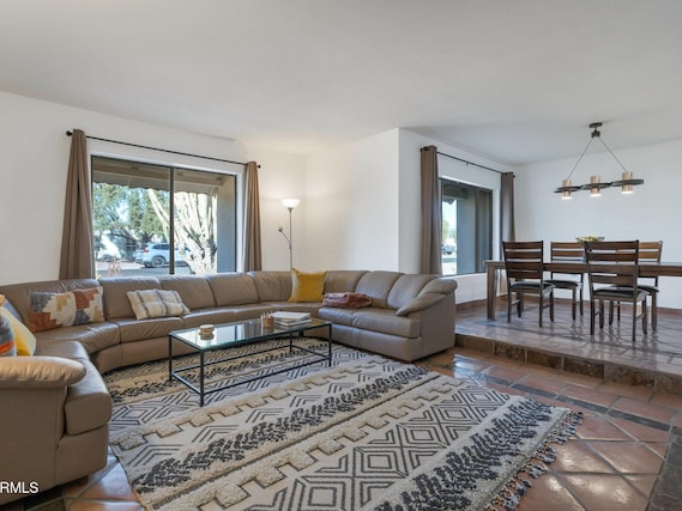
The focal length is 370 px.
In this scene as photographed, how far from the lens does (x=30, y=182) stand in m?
3.62

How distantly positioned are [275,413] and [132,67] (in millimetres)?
2933

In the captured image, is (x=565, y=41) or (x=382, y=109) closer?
(x=565, y=41)

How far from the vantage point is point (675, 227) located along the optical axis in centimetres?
536

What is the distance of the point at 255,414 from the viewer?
240 centimetres

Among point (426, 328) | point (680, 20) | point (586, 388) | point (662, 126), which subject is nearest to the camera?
point (680, 20)

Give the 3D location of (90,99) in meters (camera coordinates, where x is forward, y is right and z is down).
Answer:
(3.62, -2.49, -1.55)

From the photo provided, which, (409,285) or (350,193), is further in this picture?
(350,193)

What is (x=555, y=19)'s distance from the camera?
2409 millimetres

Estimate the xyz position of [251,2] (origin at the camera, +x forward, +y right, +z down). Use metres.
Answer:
(2.22, -0.54, -1.53)

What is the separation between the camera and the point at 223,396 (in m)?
2.68

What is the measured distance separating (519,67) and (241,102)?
2.58 metres

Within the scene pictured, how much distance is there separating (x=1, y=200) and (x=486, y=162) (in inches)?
256

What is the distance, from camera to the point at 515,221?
274 inches

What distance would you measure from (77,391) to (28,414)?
0.20m

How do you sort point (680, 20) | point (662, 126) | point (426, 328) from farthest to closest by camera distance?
point (662, 126)
point (426, 328)
point (680, 20)

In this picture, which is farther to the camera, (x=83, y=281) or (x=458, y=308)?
(x=458, y=308)

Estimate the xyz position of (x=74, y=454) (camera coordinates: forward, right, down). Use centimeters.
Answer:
(167, -121, 91)

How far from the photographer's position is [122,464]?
1.85 m

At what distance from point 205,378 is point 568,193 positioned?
461 centimetres

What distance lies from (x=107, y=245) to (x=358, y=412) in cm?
353

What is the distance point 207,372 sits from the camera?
10.3 ft

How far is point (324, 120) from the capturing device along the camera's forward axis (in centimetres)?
433
